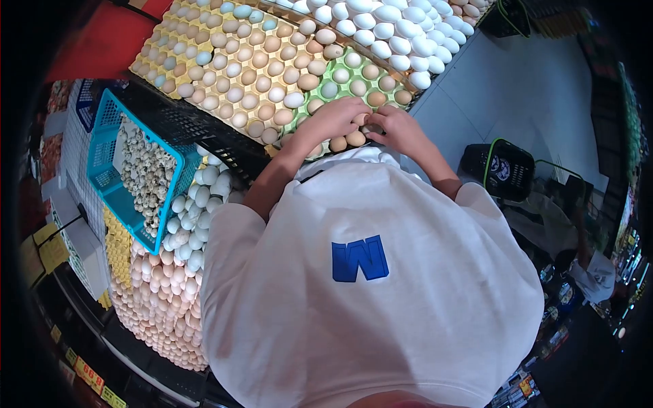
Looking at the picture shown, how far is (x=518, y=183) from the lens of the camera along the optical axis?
1114 mm

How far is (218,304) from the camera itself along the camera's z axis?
0.603 ft

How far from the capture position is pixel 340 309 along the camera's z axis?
0.160m

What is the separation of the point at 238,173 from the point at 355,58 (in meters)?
0.387

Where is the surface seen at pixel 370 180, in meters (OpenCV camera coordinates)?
(0.046, -0.038, 0.282)

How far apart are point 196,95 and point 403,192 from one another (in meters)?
0.509

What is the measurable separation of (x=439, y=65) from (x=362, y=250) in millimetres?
441

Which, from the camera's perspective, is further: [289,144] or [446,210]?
[289,144]

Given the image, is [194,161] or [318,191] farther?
[194,161]

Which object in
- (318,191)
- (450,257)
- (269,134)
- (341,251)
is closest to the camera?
(450,257)

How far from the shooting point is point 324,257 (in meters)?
0.197

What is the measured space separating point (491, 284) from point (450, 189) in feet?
0.789

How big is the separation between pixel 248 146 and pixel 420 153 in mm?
395

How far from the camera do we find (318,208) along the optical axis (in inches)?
11.36

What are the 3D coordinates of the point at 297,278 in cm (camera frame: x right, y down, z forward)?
(-3.7, 6.6, 18.8)

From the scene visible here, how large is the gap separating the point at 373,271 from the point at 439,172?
0.788 feet

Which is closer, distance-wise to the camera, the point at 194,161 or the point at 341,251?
the point at 341,251

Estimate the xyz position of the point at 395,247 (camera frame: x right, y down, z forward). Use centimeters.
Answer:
(5.7, 3.8, 19.5)

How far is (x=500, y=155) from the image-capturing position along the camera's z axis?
1175 mm

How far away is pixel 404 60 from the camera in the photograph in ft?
1.161

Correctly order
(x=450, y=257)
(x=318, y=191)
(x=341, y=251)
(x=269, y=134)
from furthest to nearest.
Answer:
1. (x=269, y=134)
2. (x=318, y=191)
3. (x=341, y=251)
4. (x=450, y=257)

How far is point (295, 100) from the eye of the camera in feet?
1.314

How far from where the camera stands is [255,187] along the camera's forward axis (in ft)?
1.174
